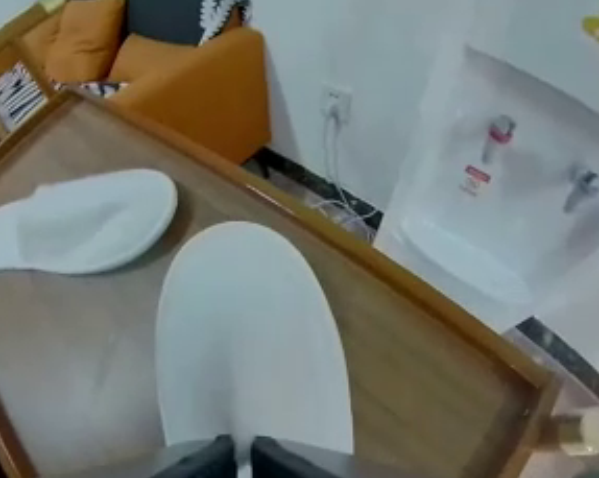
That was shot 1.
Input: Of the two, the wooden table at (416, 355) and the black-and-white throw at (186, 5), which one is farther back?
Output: the black-and-white throw
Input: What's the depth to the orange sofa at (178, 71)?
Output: about 26.4 inches
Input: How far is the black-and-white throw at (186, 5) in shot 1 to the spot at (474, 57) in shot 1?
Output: about 32.2 inches
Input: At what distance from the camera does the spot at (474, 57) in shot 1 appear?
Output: about 11.5 inches
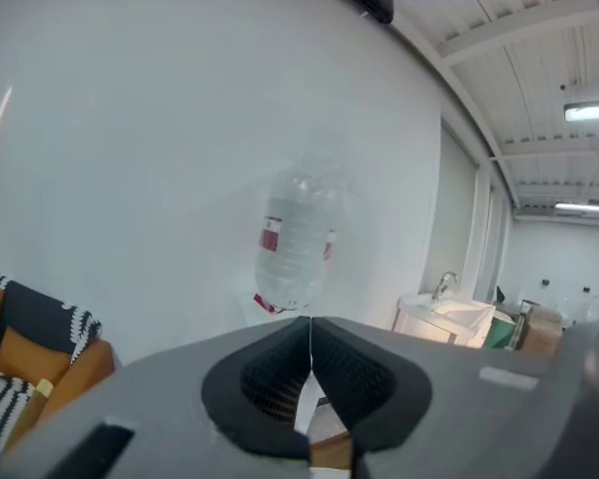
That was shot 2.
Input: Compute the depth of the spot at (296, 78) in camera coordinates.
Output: about 27.2 inches
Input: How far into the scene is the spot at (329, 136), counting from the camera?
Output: about 31.5 inches
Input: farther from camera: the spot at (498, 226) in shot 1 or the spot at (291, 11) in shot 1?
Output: the spot at (291, 11) in shot 1
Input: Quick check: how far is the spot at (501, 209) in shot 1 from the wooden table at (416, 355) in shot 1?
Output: about 12.8 inches
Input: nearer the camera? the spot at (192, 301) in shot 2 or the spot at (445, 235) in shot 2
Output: the spot at (192, 301) in shot 2
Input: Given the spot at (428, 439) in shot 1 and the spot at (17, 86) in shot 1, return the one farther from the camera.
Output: the spot at (17, 86) in shot 1
